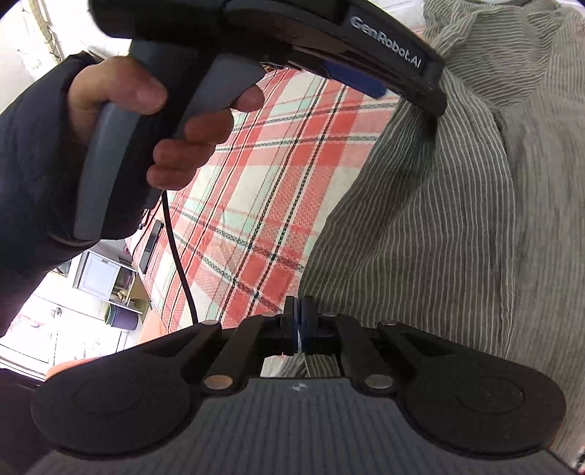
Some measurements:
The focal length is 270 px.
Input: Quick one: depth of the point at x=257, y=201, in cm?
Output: 41.6 centimeters
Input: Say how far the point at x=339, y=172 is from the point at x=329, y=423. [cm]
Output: 30.1 centimeters
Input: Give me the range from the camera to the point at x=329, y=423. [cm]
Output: 4.8 centimeters
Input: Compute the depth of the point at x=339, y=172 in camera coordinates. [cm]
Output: 31.8 centimeters
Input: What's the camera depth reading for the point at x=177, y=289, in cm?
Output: 50.9 centimeters
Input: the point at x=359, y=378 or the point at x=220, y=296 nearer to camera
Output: the point at x=359, y=378
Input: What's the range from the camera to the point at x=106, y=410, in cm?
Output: 4.2 centimeters
